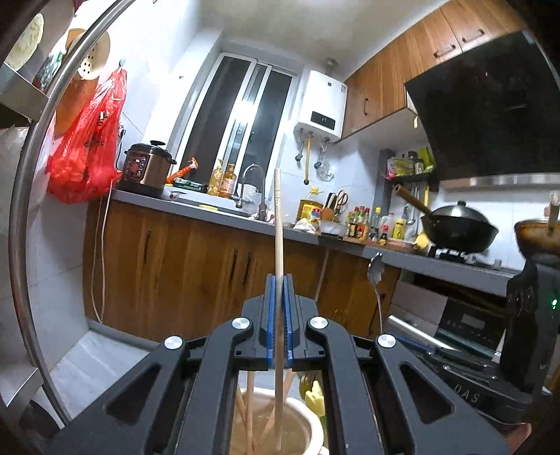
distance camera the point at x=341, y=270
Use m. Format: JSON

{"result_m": 0.897}

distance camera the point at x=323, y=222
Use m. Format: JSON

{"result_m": 1.308}

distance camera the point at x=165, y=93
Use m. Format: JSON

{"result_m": 1.138}

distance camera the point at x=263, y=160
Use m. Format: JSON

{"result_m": 1.654}

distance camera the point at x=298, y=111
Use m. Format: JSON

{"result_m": 1.440}

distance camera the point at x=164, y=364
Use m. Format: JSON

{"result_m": 0.054}

